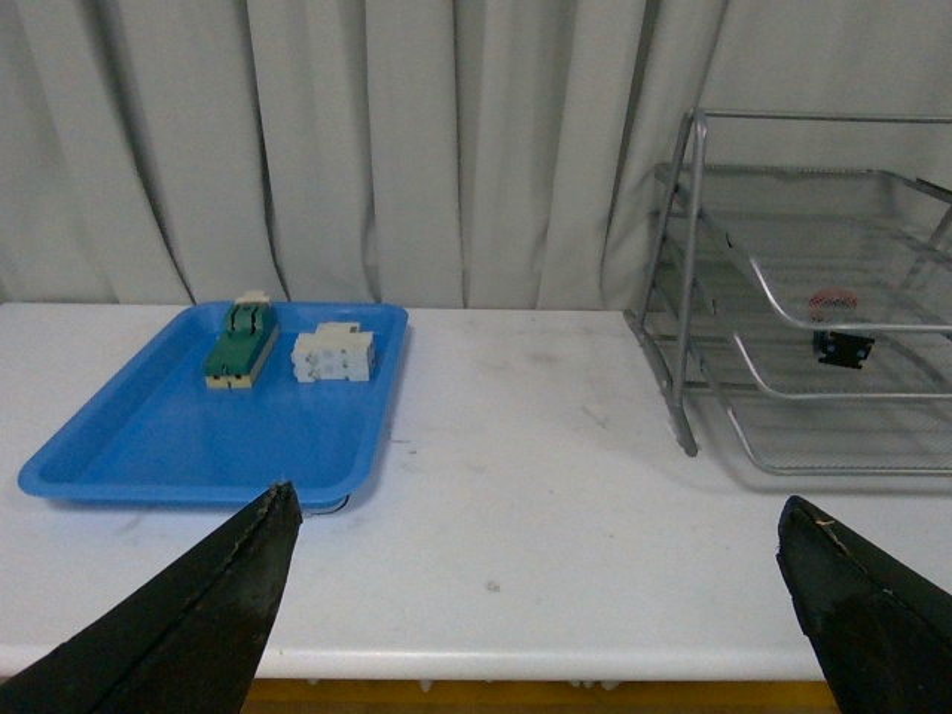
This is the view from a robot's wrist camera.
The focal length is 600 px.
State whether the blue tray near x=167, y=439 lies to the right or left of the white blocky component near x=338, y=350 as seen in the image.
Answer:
left
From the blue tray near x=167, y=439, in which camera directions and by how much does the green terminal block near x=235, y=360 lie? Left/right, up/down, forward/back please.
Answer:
3.8 cm to the right, 7.2 cm up, 6.0 cm forward
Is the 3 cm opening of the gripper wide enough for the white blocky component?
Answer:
nope
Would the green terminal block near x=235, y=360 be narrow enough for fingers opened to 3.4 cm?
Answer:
nope
